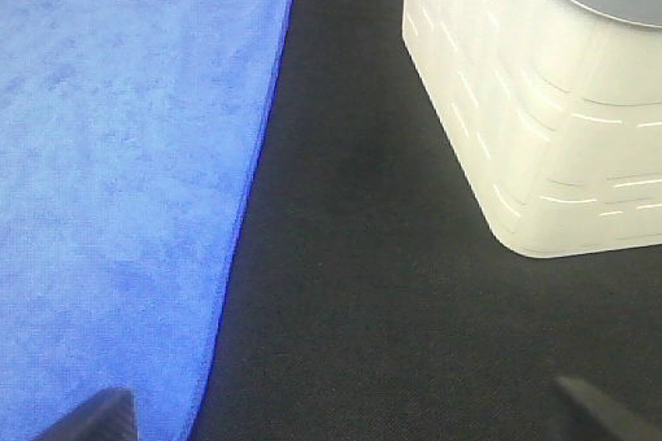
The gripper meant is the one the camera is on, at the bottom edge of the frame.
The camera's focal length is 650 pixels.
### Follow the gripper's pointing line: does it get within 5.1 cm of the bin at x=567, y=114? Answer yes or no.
No

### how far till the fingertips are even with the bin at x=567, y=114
Close to 0.236 m.

